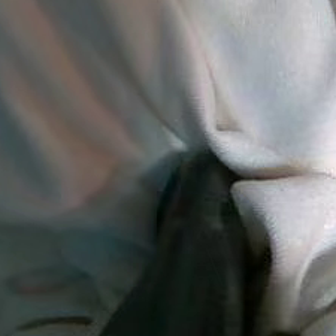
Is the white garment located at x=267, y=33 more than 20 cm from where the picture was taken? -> no
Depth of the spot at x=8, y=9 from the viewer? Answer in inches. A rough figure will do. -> 4 in
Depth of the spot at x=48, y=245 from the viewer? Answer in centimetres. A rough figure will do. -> 11 cm
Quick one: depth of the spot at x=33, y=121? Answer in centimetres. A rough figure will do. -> 10 cm
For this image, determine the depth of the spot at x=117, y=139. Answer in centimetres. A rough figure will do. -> 9 cm
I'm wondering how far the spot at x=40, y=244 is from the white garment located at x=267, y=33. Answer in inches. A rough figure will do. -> 2 in
